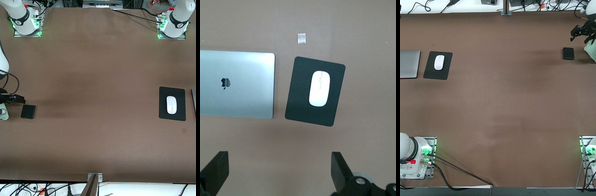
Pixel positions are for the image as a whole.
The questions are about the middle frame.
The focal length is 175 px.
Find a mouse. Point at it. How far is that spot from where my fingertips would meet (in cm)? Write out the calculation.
Where the fingertips would meet: pixel (280, 155), depth ≈ 16.4 cm
Mouse: pixel (319, 88), depth ≈ 56.3 cm
Forward = object depth - fingertip depth = 56.3 - 16.4 = 39.9 cm
Right of the fingertips ≈ 10.2 cm
Down from the fingertips ≈ -6.6 cm
Total distance = √(forward² + right² + down²) = √(39.9² + 10.2² + (-6.6)²) = 41.7 cm
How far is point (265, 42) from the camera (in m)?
0.55
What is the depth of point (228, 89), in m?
0.56
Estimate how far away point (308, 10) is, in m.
0.53
